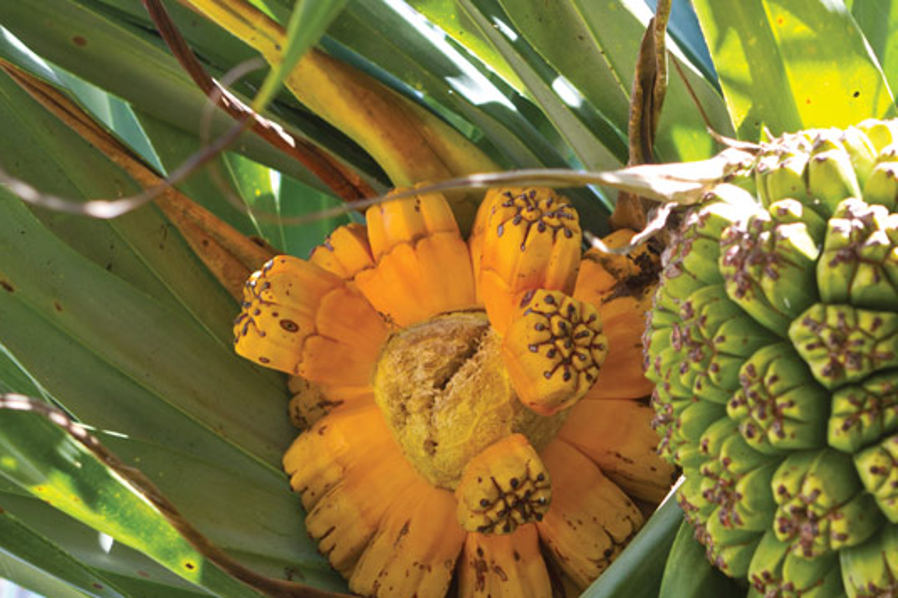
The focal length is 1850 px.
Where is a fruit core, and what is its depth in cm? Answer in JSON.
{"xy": [452, 395], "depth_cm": 63.4}
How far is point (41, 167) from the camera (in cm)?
70.1
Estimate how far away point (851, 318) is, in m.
0.533
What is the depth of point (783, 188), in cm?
55.6
